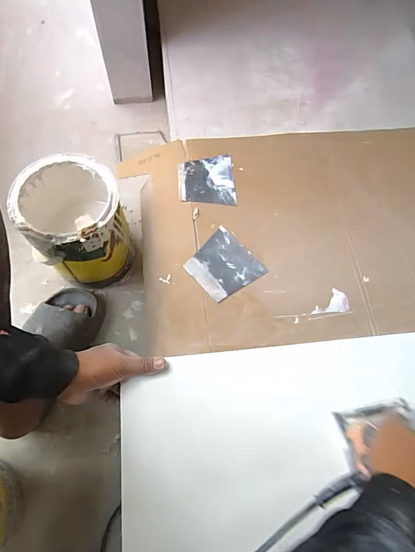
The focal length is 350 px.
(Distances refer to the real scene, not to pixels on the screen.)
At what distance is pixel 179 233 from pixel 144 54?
0.491m

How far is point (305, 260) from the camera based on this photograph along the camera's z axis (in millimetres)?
580

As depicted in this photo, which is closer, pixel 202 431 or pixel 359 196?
pixel 202 431

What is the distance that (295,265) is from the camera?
0.576 meters

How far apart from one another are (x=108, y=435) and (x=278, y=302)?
0.372 metres

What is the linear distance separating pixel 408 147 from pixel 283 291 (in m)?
0.441

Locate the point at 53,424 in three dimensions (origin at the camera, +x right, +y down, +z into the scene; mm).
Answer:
(-263, 254, 592)

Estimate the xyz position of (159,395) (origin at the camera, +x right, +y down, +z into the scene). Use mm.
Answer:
(-65, 164, 474)

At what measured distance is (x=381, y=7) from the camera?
0.862 m

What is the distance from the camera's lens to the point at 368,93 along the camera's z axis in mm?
753

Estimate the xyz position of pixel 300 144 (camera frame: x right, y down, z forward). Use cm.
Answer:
(18.3, -25.9, 68.1)

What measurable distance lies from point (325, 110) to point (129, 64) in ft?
1.530

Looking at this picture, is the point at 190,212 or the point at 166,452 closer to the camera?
the point at 166,452

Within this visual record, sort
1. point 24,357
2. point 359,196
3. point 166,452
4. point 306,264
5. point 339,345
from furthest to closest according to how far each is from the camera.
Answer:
point 359,196 → point 306,264 → point 339,345 → point 166,452 → point 24,357

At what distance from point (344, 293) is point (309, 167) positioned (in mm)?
265

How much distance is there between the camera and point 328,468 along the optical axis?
0.421 m

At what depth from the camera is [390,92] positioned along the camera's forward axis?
0.753m

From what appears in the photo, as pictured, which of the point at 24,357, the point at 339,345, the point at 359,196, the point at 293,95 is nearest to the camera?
the point at 24,357

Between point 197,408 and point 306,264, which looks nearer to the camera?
point 197,408

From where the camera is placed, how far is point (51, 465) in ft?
1.914

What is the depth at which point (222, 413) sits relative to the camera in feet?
1.533

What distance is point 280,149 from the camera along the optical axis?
0.673m

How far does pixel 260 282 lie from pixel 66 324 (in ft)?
1.136
